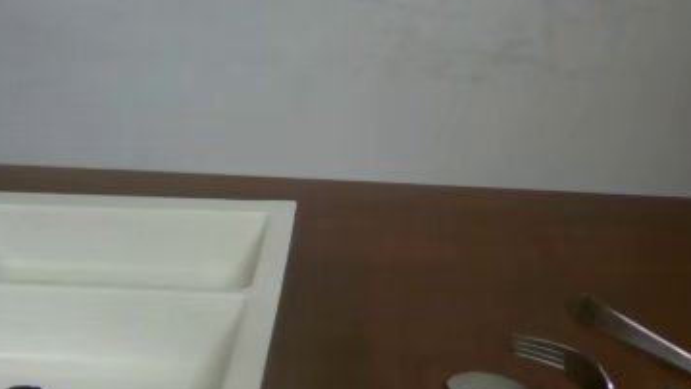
<question>What is the Euclidean distance between the surface at x=137, y=91 and the surface at x=460, y=266?</question>
<answer>352 mm</answer>
<question>So how far is the surface at x=228, y=174 from the surface at x=632, y=349?</question>
<answer>405 mm</answer>
<question>Depth estimate for the surface at x=672, y=233, please.</question>
<answer>555 mm</answer>
